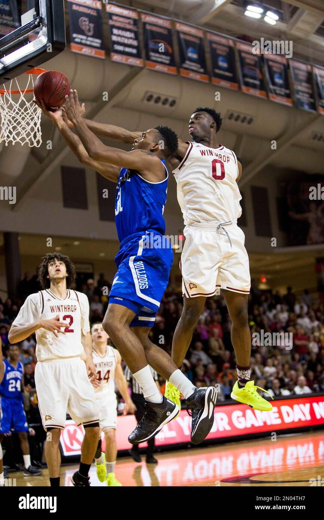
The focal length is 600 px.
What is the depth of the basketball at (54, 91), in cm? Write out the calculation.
Edge pixels: (52, 70), (52, 111)
Physical size ≈ 32.1 cm
Size in pixels = 111 - 70 = 41 px
Depth = focal length * physical size / size in pixels = 600 * 32.1 / 41 = 469.8 cm
